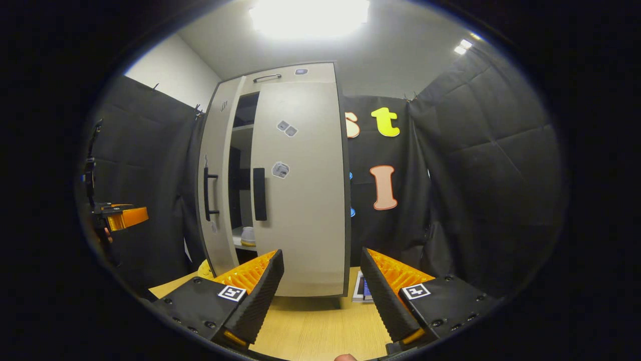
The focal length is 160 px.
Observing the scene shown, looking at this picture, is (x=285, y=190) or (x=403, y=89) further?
(x=403, y=89)

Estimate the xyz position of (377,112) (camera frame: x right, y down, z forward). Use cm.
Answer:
(39.6, -58.3, 99.3)

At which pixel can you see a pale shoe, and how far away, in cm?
(247, 236), 42.6 cm

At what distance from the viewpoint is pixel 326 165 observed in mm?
414

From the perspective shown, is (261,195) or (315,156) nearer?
(261,195)

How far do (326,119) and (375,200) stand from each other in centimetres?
63.9

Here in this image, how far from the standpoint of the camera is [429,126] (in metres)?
0.785

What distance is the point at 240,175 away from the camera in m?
0.712

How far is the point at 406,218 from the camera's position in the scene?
34.97 inches

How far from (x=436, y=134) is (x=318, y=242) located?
3.004ft

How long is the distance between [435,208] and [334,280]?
81.3 cm

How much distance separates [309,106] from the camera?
1.330ft

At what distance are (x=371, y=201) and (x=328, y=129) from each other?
0.612 meters

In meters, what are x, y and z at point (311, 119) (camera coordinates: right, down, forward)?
(-0.030, -0.201, 0.406)

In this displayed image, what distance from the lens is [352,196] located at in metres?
0.888

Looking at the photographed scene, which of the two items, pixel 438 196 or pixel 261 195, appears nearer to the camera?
pixel 261 195

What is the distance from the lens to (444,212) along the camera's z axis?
0.724m

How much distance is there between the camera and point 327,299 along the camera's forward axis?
501 millimetres
